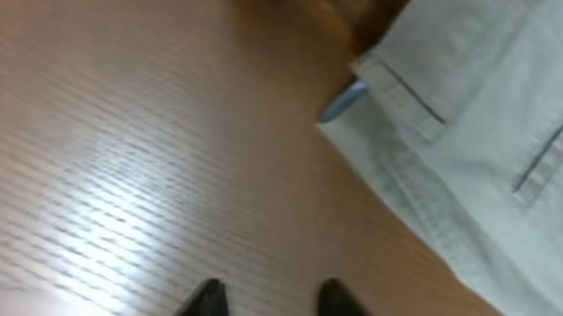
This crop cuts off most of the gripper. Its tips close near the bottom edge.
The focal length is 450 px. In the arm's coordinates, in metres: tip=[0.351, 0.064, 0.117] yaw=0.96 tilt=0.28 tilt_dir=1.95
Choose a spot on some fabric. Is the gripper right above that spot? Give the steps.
Fabric: pixel (521, 134)
Going straight down, the gripper lands at: (232, 155)
Offset right in the image ≈ 0.150 m
Offset up in the image ≈ 0.009 m
Image right, in the arm's axes = (cos(yaw), sin(yaw)) = (cos(0.96), sin(0.96)) = (0.574, 0.819)
Image up, in the arm's axes = (-sin(yaw), cos(yaw)) = (-0.819, 0.574)
Move = offset right * image right + offset up * image up = 0.150 * (0.574, 0.819) + 0.009 * (-0.819, 0.574) = (0.079, 0.128) m
Goal = tip + move = (0.351, 0.064) + (0.079, 0.128) = (0.430, 0.192) m
Length of the move = sqrt(0.079^2 + 0.128^2) = 0.150 m
Lined up (within 0.02 m)? 0.150 >= 0.02, so no
